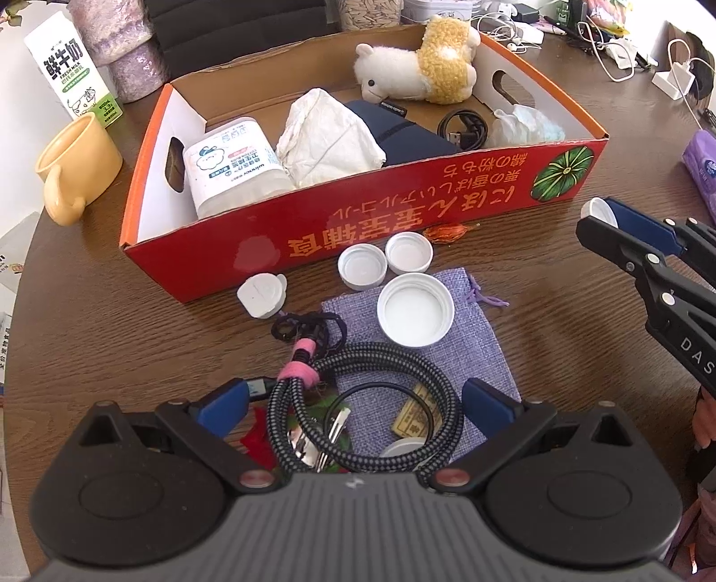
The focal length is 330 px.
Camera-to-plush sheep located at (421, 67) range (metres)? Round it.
The plush sheep located at (421, 67) sits about 0.25 m away.

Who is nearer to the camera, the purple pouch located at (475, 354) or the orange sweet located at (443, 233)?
The purple pouch, it seems.

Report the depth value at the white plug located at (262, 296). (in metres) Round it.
I'd estimate 0.20 m.

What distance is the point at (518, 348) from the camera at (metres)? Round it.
Roughly 0.18 m from the viewpoint.

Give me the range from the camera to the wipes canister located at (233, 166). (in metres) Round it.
0.20 m, roughly.

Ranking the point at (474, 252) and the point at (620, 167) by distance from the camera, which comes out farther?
That's the point at (620, 167).

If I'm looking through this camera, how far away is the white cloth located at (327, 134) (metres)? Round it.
0.23 m or so.

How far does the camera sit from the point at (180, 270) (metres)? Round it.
I'd say 0.18 m.

